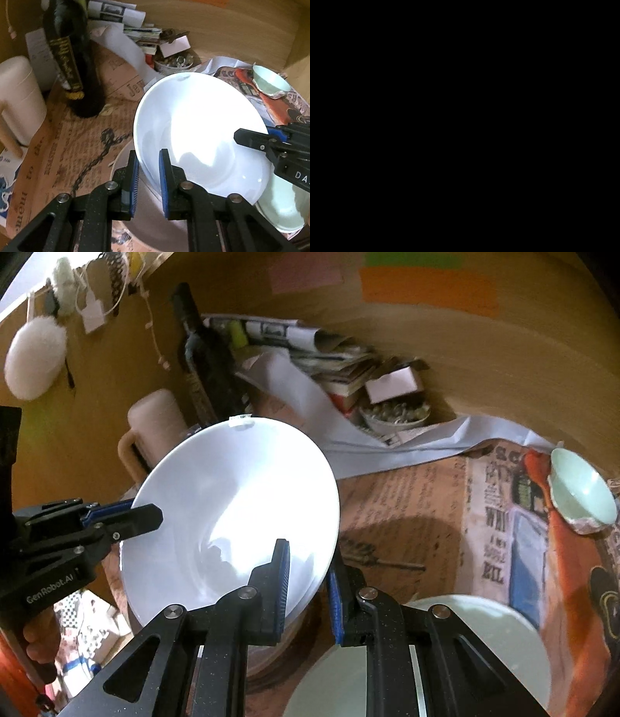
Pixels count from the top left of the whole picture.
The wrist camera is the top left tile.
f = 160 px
What's the camera depth reading for the cream mug at column 17, row 101?
1) 14 inches 2) 6 inches 3) 30 inches

2) 6 inches

how far is it the white plate at column 199, row 132 to the dark bottle at column 66, row 48
1) 8 inches 2) 5 inches 3) 13 inches

1) 8 inches

i need the depth for the white plate at column 199, row 132
1) 13 inches 2) 4 inches 3) 7 inches

3) 7 inches

Would the dark bottle at column 66, row 48 be more than 5 inches from the camera in this shot?
1) Yes 2) No

1) Yes

I need to know if pixel column 108, row 145 is closer than 20 inches to the camera.
1) Yes 2) No

1) Yes

Determine whether pixel column 201, row 151 is located at a distance greater than 3.3 inches from the camera.
1) No 2) Yes

2) Yes

